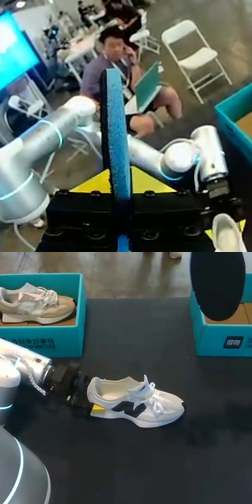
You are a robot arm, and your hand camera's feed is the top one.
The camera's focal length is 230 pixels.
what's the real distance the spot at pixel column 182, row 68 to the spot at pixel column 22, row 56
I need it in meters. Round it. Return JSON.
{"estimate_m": 1.7}

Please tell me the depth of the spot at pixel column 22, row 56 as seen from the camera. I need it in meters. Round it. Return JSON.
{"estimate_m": 2.1}

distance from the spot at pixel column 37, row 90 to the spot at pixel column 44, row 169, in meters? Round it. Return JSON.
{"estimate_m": 2.0}

